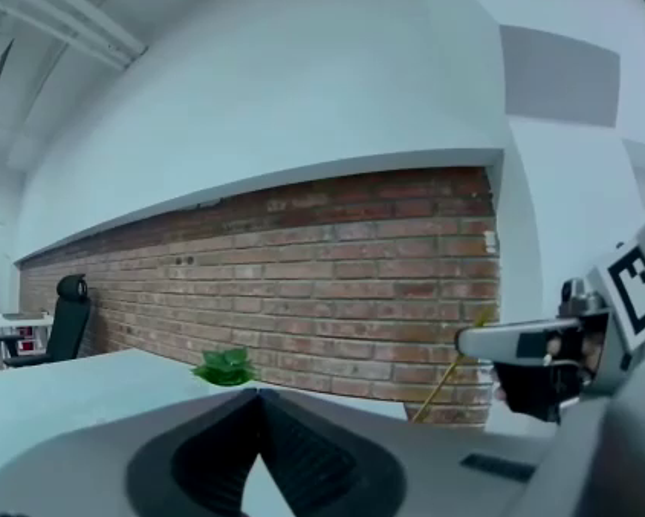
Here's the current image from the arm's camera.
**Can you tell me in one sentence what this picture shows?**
A gripper's dark jaws reach over a white table with a green leafy object on it, with a brick wall, a dark office chair and another mechanical device in the background.

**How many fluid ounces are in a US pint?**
16 fluid ounces

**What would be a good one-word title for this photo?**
Gripper

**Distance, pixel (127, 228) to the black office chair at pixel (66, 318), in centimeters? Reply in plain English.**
I'd say 71.4 cm.

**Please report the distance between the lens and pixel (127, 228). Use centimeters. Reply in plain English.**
Maybe 98.8 cm.

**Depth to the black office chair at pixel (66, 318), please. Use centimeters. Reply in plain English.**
I'd estimate 80.9 cm.

